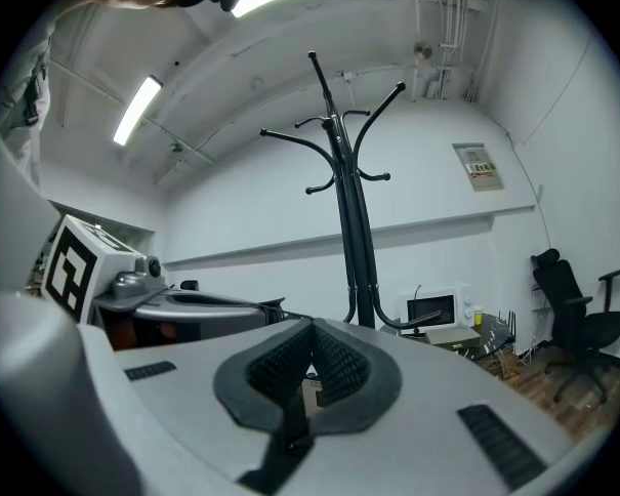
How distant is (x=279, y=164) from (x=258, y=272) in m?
1.26

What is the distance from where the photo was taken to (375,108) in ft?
4.46

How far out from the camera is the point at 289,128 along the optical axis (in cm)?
171.9

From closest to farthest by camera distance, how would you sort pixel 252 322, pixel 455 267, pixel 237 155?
1. pixel 252 322
2. pixel 455 267
3. pixel 237 155

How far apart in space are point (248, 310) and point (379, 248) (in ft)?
4.41

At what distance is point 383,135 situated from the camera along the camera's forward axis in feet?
4.19

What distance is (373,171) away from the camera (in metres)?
1.26

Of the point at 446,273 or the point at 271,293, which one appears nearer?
the point at 446,273

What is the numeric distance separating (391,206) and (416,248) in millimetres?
424

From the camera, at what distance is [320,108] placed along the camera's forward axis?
1.50 m

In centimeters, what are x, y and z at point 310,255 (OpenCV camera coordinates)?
(0.0, 7.5, 151.3)

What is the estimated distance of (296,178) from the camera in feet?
4.98

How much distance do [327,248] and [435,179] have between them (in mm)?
1170

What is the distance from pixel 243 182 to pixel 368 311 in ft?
6.67

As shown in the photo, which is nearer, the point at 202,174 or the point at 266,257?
the point at 266,257

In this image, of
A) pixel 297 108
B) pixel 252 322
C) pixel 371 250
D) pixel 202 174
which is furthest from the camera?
pixel 202 174

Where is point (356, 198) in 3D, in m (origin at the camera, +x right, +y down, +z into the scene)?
(0.095, -0.103, 0.303)

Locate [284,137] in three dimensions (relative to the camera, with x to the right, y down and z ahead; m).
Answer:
(-0.068, -0.284, 0.347)

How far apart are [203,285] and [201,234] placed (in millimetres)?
766

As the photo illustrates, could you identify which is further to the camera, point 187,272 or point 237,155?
point 187,272

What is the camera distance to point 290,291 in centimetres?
153.3

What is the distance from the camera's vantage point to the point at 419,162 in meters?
1.12

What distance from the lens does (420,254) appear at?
114.9 cm
